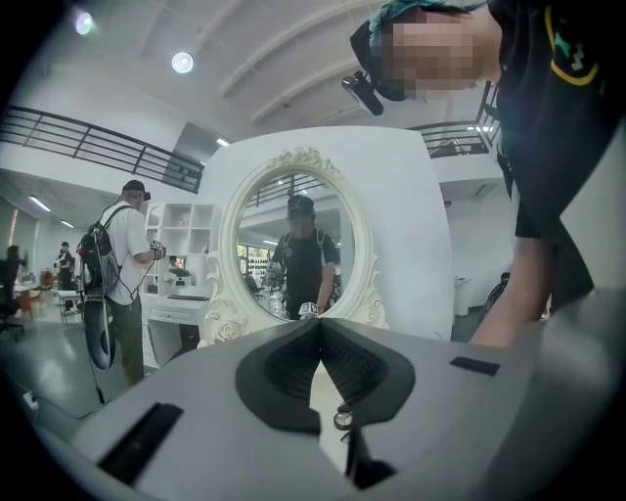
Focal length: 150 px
1. From where this photo was taken, how far away is the spot at pixel (x=364, y=120) (metres)? No need to be exact. Answer in JSON.
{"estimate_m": 3.6}
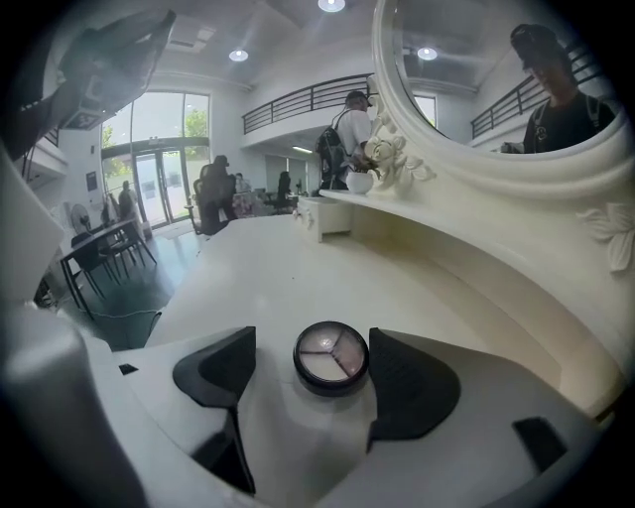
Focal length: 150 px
2. From where this photo was taken, how far away is the spot at pixel (x=313, y=233) (metres)? No need to be exact. Answer in JSON.
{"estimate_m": 0.3}
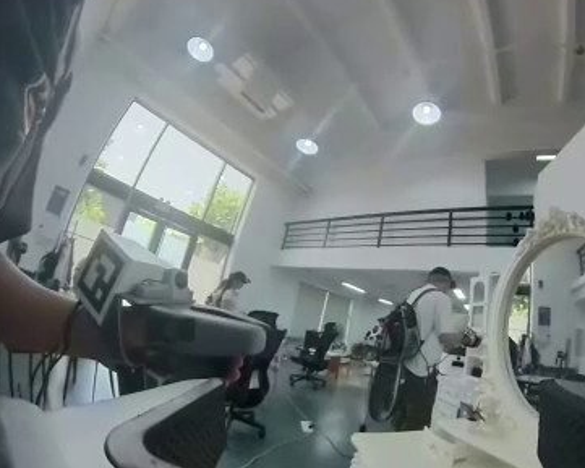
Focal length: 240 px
3. From where this photo was taken, how far away is the spot at pixel (x=579, y=122) (metres)? No need to be exact. Answer in JSON.
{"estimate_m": 2.5}
